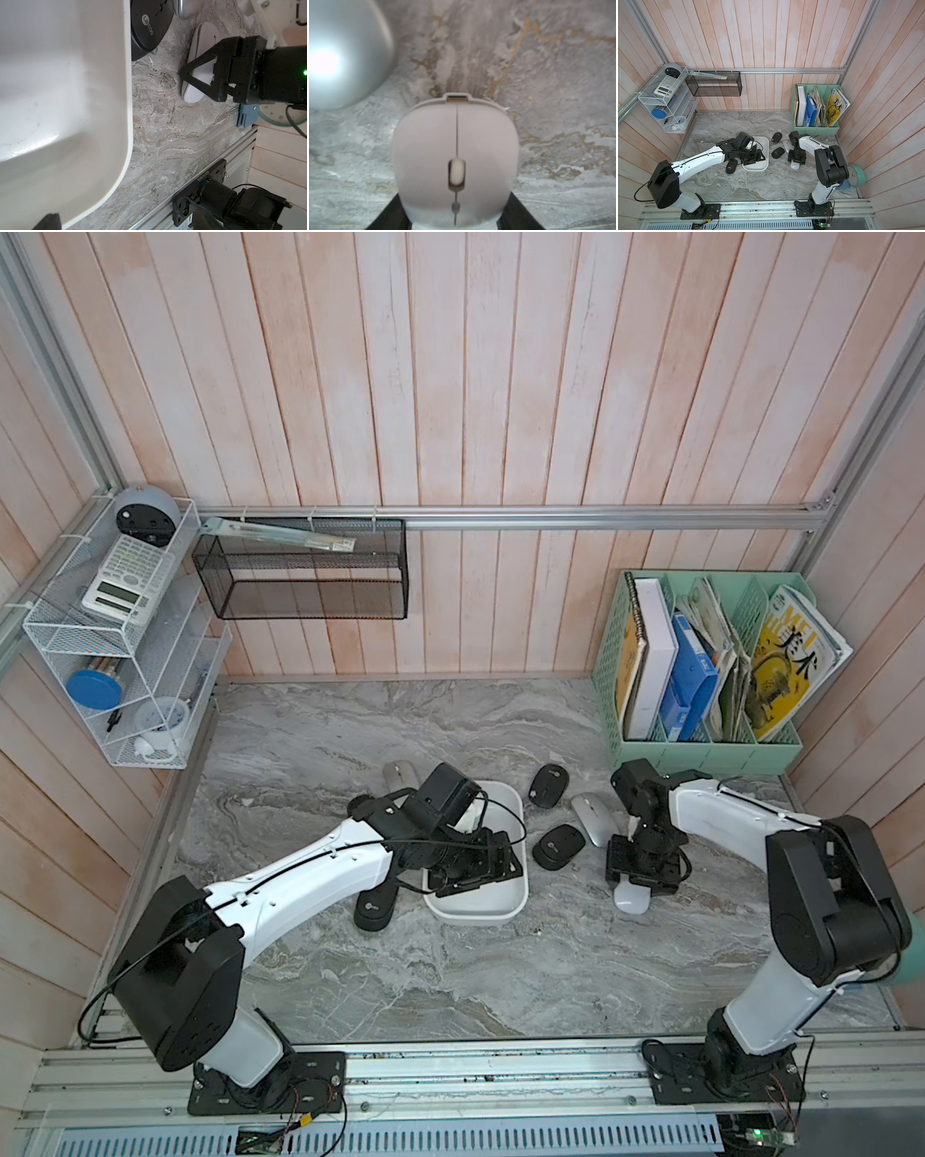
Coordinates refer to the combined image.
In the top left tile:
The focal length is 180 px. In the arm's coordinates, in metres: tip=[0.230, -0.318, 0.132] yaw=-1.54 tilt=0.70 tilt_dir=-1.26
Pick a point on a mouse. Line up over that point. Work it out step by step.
Mouse: at (196, 41)
Going straight down, the gripper lands at: (54, 142)
Error right in the picture ≈ 0.222 m
Error up in the picture ≈ 0.096 m
Picture right, in the arm's axes = (cos(yaw), sin(yaw)) = (cos(-1.54), sin(-1.54)) = (0.031, -1.000)
Picture up, in the arm's axes = (-sin(yaw), cos(yaw)) = (1.000, 0.031)
Move = error right · picture right + error up · picture up = 0.222 · (0.031, -1.000) + 0.096 · (1.000, 0.031) = (0.103, -0.219) m
New position = tip + move = (0.230, -0.318) + (0.103, -0.219) = (0.333, -0.537) m
Length of the move = √(0.103² + (-0.219)²) = 0.242 m
Lined up before the move (within 0.02 m)? 0.242 ≥ 0.02, so no
